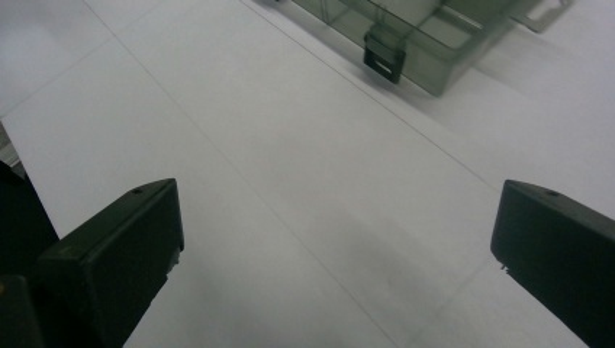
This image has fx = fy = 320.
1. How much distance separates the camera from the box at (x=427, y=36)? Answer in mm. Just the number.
157
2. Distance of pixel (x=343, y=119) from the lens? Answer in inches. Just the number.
7.7
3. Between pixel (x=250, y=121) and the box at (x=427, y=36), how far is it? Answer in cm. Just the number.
11.4
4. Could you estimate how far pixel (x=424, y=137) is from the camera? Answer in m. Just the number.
0.182
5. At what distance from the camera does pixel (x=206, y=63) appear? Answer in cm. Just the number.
23.1
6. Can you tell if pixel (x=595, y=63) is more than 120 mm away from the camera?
Yes
